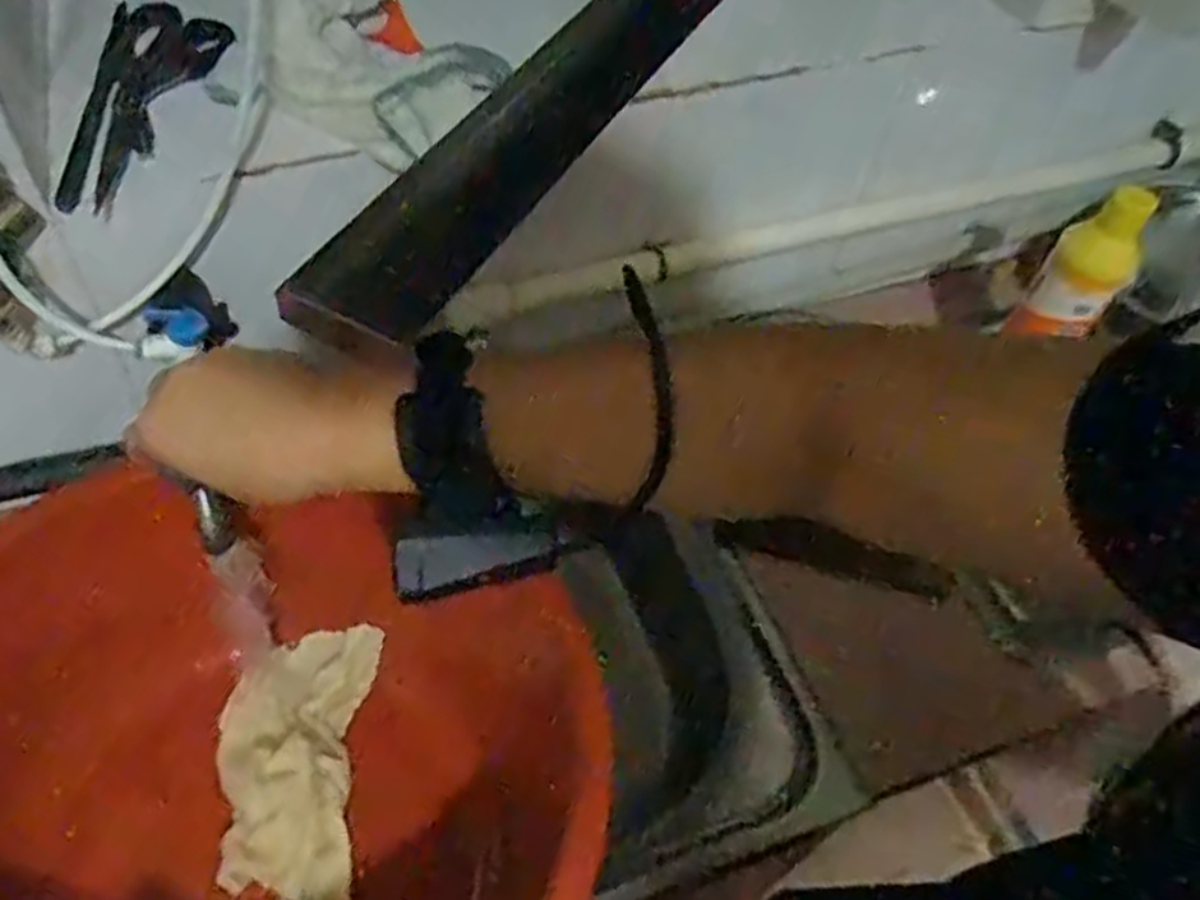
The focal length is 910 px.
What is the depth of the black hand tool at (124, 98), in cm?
58.7
